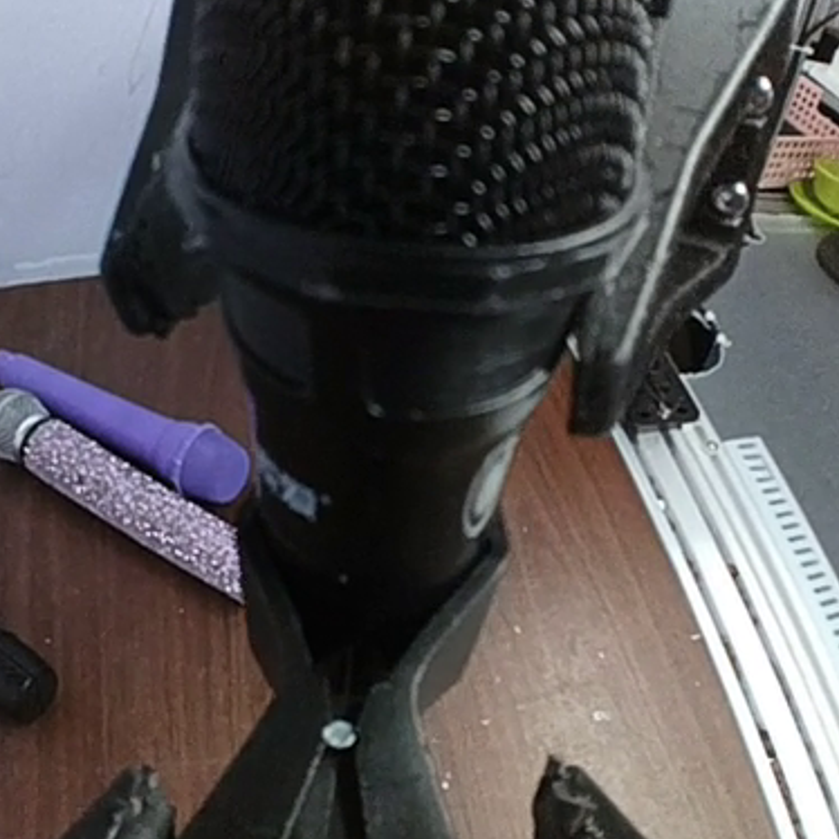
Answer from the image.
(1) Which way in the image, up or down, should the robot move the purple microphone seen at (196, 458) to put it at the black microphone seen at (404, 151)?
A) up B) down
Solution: A)
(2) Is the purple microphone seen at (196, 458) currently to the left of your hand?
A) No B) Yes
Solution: B)
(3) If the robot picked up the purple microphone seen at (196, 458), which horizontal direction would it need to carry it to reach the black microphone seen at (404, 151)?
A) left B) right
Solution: B)
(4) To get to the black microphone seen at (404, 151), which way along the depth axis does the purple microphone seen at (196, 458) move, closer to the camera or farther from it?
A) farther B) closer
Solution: B)
